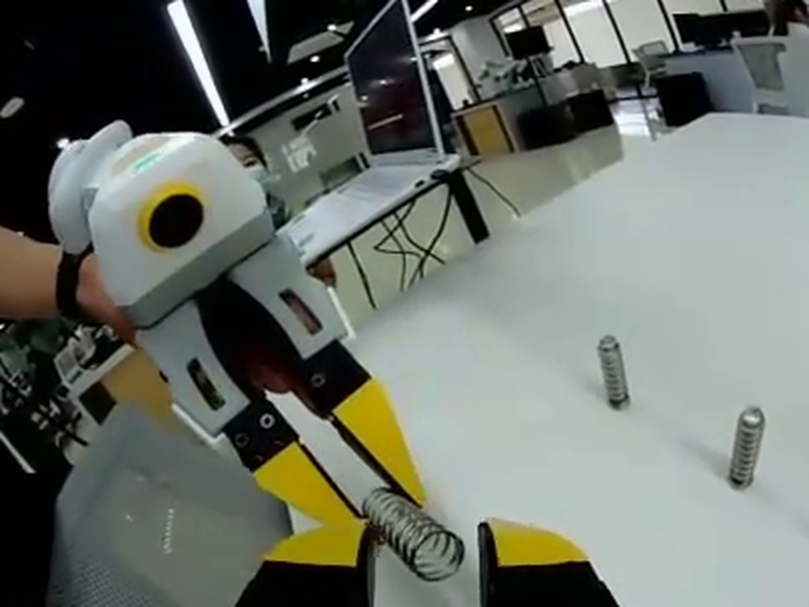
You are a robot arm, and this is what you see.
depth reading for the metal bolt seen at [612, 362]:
255 mm
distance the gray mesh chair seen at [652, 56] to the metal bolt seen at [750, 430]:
5685 mm
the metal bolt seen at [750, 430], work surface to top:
59 mm
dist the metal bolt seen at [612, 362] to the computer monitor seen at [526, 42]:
5252 mm
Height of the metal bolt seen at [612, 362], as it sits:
57 mm
